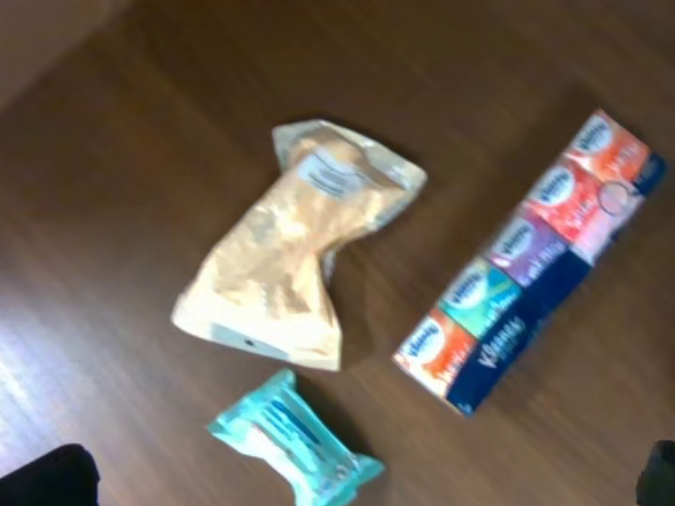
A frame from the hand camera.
> Is the teal packet left or right of the robot hand?
left
> How far forward of the tool tip is the teal packet, along the tool axis in m? Roughly is fine. Number only.
0.24
> Which direction and how far sideways to align the fingertips with the tan pouch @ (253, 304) in m? Roughly is fine. Number only. Use signs: + is right.
-0.11
